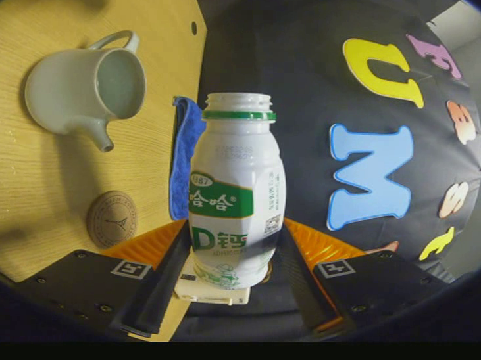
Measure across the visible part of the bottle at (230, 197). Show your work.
True size ~ 5.4 cm
Opposite edges: (189, 193), (285, 204)
Apparent size = sqrt((285 - 189)**2 + (204 - 193)**2) = 97 px
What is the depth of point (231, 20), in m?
0.583
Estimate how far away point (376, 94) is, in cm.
48.5
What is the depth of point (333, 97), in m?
0.503
